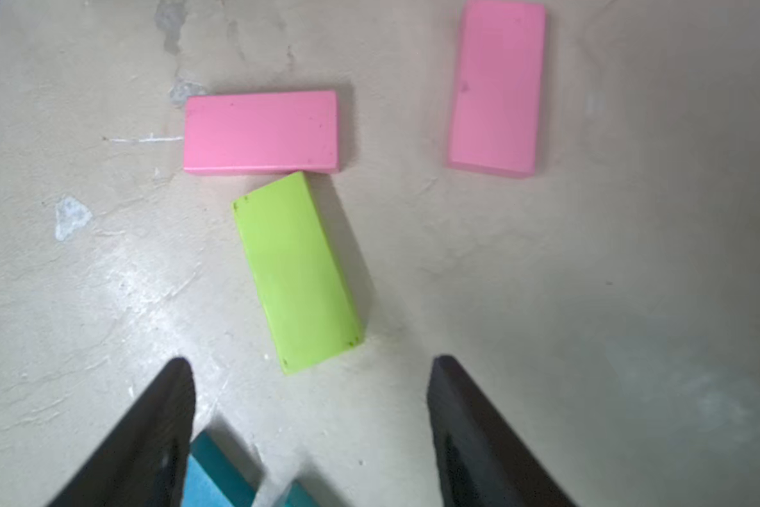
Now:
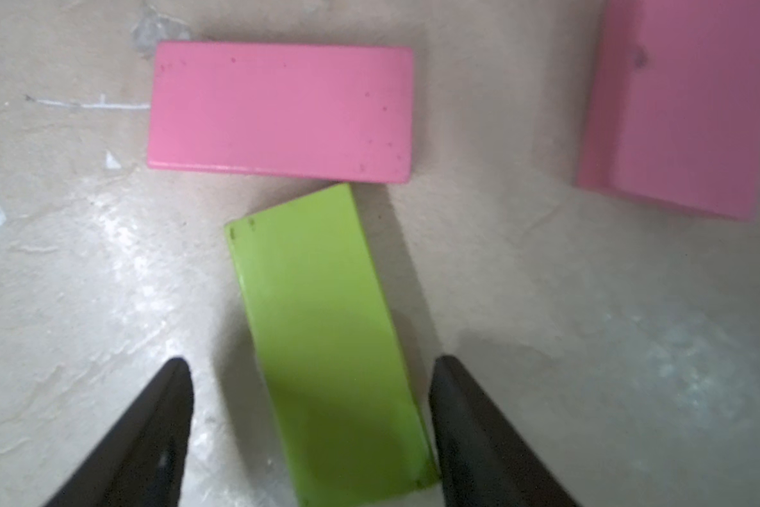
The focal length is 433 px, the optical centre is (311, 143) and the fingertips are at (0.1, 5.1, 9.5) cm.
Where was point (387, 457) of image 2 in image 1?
[332, 332]
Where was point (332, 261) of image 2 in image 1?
[294, 220]
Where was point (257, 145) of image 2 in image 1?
[249, 154]
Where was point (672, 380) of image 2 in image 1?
[511, 280]
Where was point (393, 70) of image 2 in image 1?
[326, 103]
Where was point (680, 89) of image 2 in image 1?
[487, 103]
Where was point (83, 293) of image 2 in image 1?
[143, 258]
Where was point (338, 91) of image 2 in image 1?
[295, 118]
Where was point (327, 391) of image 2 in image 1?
[295, 296]
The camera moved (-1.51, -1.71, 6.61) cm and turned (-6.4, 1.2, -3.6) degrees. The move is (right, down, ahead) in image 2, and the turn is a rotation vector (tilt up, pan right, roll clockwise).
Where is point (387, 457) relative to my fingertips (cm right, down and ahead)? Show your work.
Same point in image 1: (332, 332)
Lens distortion: small
Corrected for the turn = (332, 332) rotated by (6.4, -1.2, 3.6) degrees = (312, 277)
Parallax in y = 277 - 457 = -180 px
Pixels from centre = 277 - 143 = 134 px
Depth = (focal length * move down - pixels from centre * move ahead) / parallax = (433 * (-1.71) - 134 * 6.61) / (-180) = (-740.43 - 885.74) / (-180) = -1626.17 / (-180) = 9.0 cm
Right of the camera ≈ 1.6 cm
Down from the camera ≈ 6.1 cm
Offset = (right, down, depth) - fingertips = (1.6, 6.1, 9.0) - (0.1, 5.1, 9.5) = (1.5, 1.0, -0.5) cm
Between the fingers? yes
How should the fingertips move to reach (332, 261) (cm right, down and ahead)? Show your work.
Same point in image 1: (294, 220)
Lens distortion: small
Corrected for the turn = (294, 220) rotated by (6.4, -1.2, 3.6) degrees = (282, 169)
Parallax in y = 169 - 261 = -92 px
Pixels from centre = 169 - 143 = 26 px
Depth = (focal length * move down - pixels from centre * move ahead) / parallax = (433 * (-1.71) - 26 * 6.61) / (-92) = (-740.43 - 171.86) / (-92) = -912.29 / (-92) = 9.9 cm
Right of the camera ≈ 0.5 cm
Down from the camera ≈ 2.5 cm
Offset = (right, down, depth) - fingertips = (0.5, 2.5, 9.9) - (0.1, 5.1, 9.5) = (0.4, -2.6, 0.4) cm
Between the fingers? no
